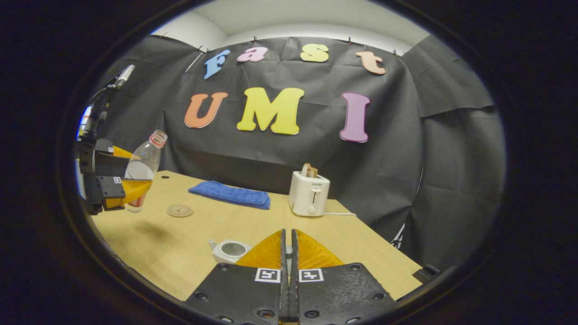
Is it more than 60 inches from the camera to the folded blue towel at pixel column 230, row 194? Nope
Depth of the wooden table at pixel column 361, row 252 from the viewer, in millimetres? Approximately 298 millimetres.
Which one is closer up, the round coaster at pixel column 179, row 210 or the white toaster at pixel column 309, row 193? the round coaster
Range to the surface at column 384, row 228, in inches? Maybe 26.9 inches.
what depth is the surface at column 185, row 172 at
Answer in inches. 32.8 inches from the camera.
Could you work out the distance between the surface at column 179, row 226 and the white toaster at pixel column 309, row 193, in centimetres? approx 45.2 centimetres
